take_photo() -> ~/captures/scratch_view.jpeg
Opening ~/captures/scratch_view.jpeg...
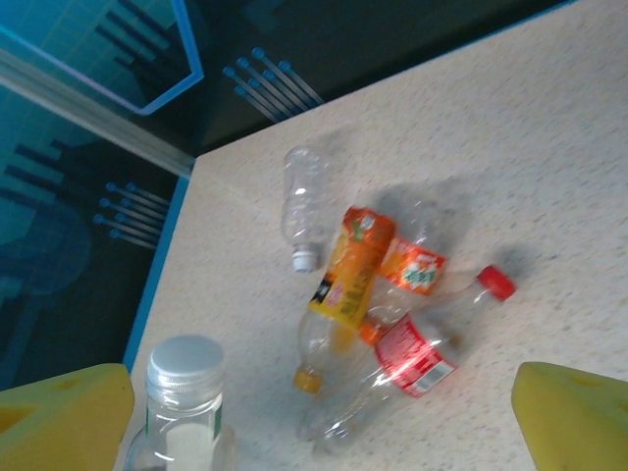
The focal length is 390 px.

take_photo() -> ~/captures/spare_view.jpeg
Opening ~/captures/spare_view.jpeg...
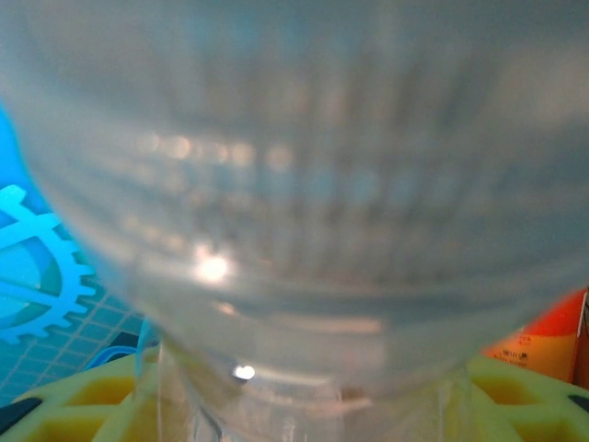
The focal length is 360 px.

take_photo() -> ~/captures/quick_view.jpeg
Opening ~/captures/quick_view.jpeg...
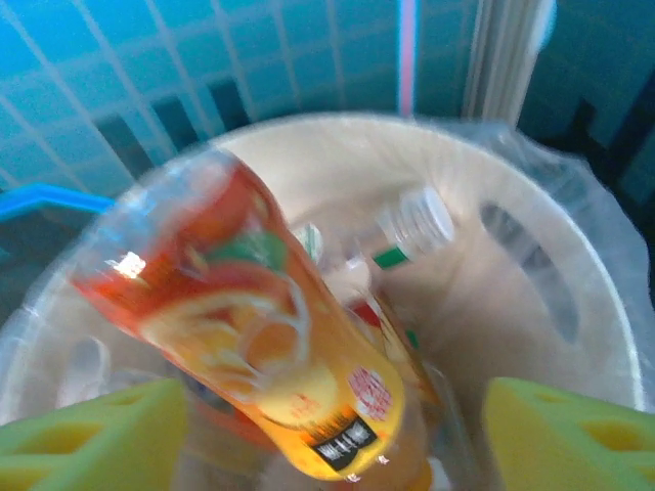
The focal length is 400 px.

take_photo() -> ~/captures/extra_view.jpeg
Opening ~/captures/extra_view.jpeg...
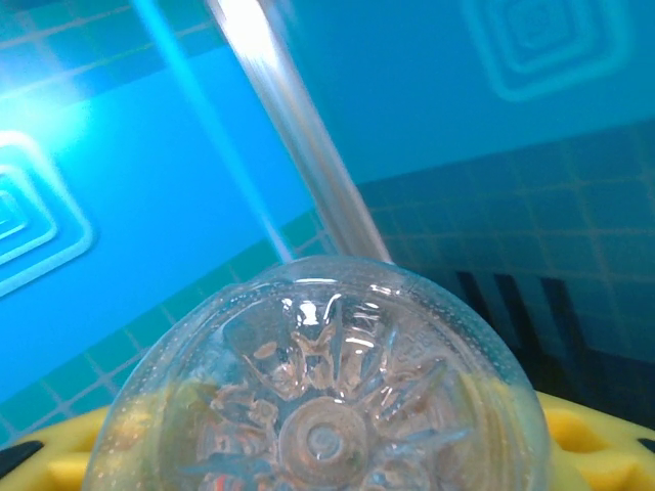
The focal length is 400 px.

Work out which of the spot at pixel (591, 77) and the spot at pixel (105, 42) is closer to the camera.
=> spot at pixel (591, 77)
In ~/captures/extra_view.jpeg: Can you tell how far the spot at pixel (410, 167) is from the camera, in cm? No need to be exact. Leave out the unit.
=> 36
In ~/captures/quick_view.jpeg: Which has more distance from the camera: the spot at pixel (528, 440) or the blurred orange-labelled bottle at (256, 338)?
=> blurred orange-labelled bottle at (256, 338)
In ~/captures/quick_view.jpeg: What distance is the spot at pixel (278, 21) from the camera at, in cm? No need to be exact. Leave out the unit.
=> 27
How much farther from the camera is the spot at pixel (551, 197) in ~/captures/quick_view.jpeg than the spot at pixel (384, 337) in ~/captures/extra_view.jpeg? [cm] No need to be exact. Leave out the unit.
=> 11
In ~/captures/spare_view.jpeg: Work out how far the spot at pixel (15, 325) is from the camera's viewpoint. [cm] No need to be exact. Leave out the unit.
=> 42
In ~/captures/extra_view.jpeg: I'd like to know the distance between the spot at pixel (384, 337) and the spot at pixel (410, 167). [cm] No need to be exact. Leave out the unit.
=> 30
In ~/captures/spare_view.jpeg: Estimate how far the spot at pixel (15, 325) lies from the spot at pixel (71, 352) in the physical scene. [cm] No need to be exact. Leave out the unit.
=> 8
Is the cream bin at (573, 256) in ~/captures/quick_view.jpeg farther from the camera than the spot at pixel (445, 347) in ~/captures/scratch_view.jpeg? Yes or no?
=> No.
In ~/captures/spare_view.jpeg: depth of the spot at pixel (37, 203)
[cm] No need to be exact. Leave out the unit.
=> 31
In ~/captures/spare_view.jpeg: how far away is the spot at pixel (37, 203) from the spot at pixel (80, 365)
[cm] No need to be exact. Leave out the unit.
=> 28
